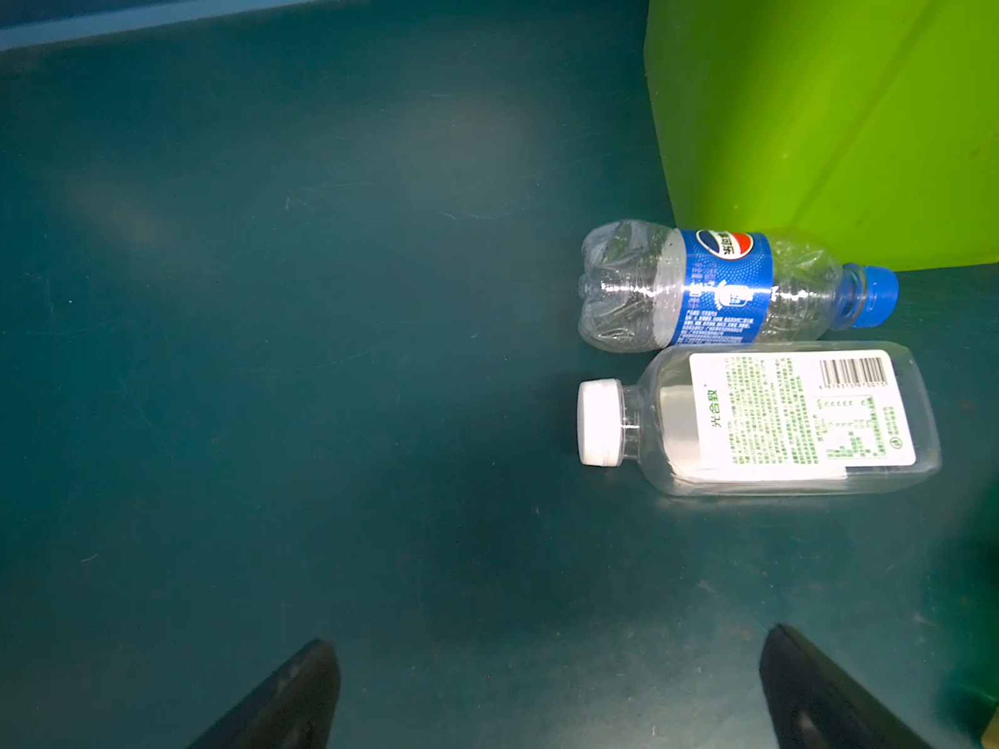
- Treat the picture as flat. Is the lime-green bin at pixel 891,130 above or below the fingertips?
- above
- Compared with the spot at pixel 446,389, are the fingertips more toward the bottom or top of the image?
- bottom
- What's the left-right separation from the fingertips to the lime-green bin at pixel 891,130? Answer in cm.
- 13.9 cm right
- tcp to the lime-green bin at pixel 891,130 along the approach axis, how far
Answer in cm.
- 12.8 cm
